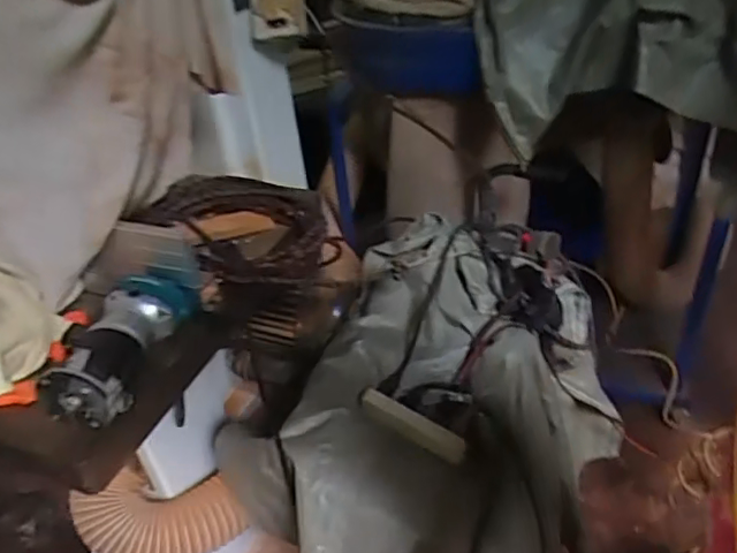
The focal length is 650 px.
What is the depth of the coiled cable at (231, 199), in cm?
101.7
